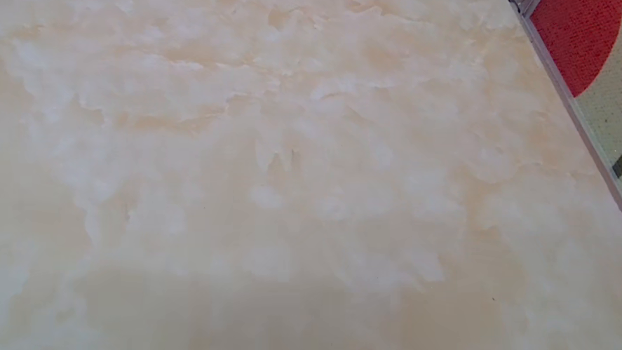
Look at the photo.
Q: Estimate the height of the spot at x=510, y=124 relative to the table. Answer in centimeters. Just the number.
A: 0.0
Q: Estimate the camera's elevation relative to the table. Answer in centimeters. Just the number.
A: 19.2
